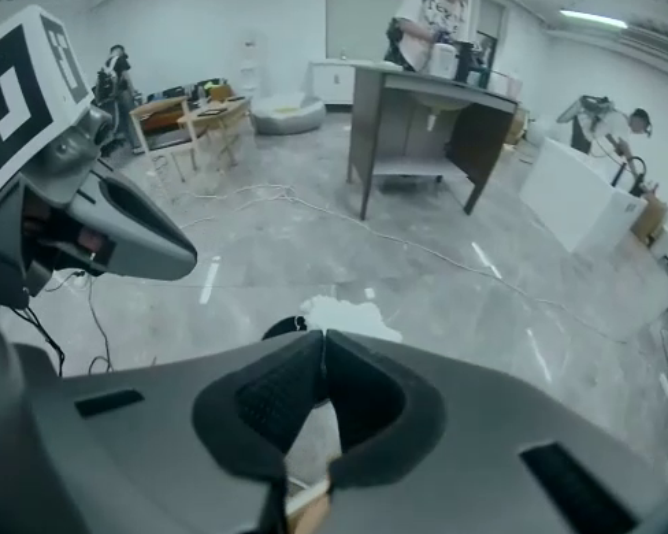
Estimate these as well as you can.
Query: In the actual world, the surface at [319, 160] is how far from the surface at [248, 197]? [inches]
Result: Close to 27.0 inches.
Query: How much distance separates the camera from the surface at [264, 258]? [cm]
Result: Somewhere near 92.5 centimetres.
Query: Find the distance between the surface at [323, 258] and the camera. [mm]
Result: I'd estimate 943 millimetres.
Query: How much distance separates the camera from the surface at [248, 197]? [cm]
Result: Depth: 119.2 centimetres.
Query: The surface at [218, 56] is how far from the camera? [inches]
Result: 68.7 inches.
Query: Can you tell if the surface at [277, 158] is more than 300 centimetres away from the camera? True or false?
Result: False.
